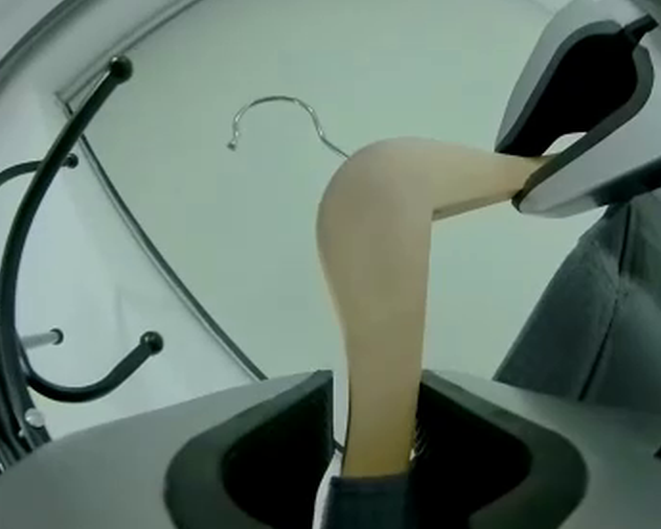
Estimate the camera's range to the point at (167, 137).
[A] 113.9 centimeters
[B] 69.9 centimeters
[B] 69.9 centimeters
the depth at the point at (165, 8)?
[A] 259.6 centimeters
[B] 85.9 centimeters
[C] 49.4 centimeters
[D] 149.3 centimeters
[B] 85.9 centimeters
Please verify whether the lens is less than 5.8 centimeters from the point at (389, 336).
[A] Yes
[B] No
[B] No
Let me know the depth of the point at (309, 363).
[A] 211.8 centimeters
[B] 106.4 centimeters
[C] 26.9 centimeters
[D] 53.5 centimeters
[D] 53.5 centimeters
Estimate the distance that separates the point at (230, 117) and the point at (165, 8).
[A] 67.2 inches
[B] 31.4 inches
[B] 31.4 inches
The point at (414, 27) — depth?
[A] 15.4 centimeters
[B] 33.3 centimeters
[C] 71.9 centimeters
[C] 71.9 centimeters
